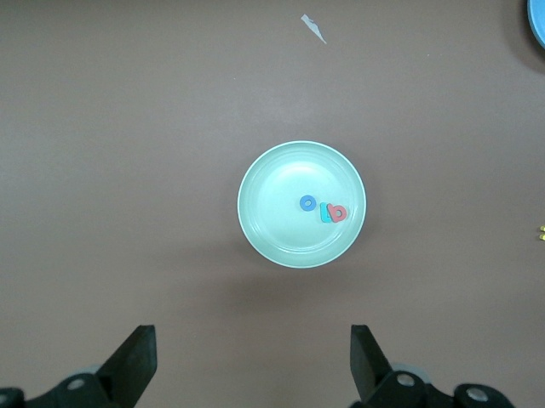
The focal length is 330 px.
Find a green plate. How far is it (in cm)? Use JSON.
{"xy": [301, 193], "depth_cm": 52.5}
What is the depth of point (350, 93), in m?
0.51
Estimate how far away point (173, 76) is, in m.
0.51
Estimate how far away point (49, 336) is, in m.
0.56
